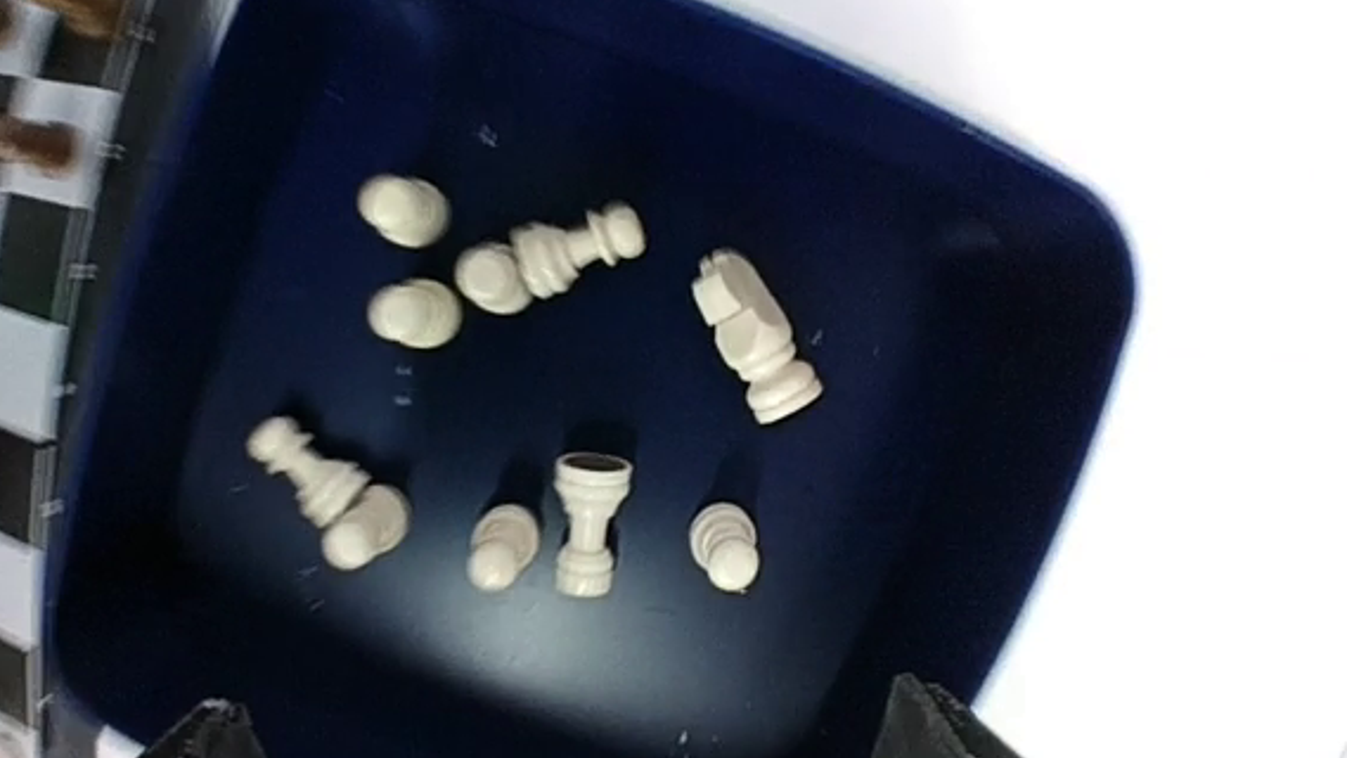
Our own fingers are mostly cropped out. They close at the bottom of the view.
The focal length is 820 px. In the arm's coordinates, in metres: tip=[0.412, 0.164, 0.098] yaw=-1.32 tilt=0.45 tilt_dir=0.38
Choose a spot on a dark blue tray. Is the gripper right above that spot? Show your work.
Dark blue tray: at (654, 742)
Where the gripper would land: (591, 557)
Offset right in the image ≈ 0.015 m
Offset up in the image ≈ -0.057 m
Image right, in the arm's axes = (cos(yaw), sin(yaw)) = (cos(-1.32), sin(-1.32)) = (0.248, -0.969)
Image up, in the arm's axes = (-sin(yaw), cos(yaw)) = (0.969, 0.248)
Move = offset right × image right + offset up × image up = 0.015 × (0.248, -0.969) + (-0.057) × (0.969, 0.248) = (-0.052, -0.029) m
Goal = tip + move = (0.412, 0.164) + (-0.052, -0.029) = (0.360, 0.135) m
Length of the move = √((-0.052)² + (-0.029)²) = 0.060 m
Lined up (within 0.02 m)? 0.060 ≥ 0.02, so no
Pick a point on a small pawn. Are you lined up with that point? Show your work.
Small pawn: at (507, 536)
Where the gripper would land: (591, 557)
Offset right in the image ≈ -0.019 m
Offset up in the image ≈ 0.005 m
Image right, in the arm's axes = (cos(yaw), sin(yaw)) = (cos(-1.32), sin(-1.32)) = (0.248, -0.969)
Image up, in the arm's axes = (-sin(yaw), cos(yaw)) = (0.969, 0.248)
Move = offset right × image right + offset up × image up = -0.019 × (0.248, -0.969) + 0.005 × (0.969, 0.248) = (0.000, 0.020) m
Goal = tip + move = (0.412, 0.164) + (0.000, 0.020) = (0.412, 0.184) m
Length of the move = √(0.000² + 0.020²) = 0.02000 m
Lined up (within 0.02 m)? 0.02000 ≥ 0.02, so no
